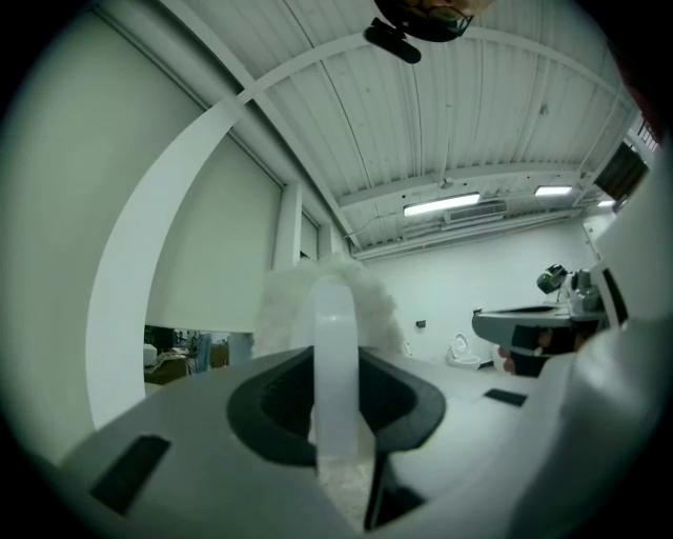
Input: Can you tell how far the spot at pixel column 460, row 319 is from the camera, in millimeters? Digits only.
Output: 2250
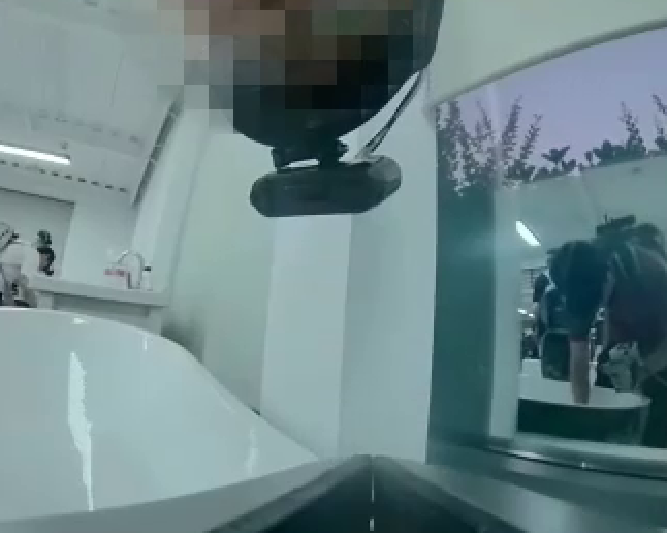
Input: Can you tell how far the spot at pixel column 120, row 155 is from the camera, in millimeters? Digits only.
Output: 3897
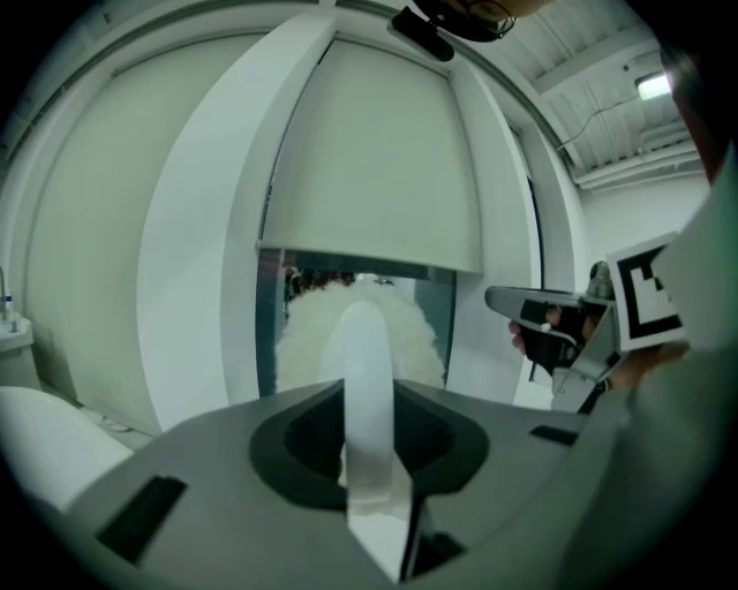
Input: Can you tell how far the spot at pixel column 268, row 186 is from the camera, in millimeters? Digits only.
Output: 363
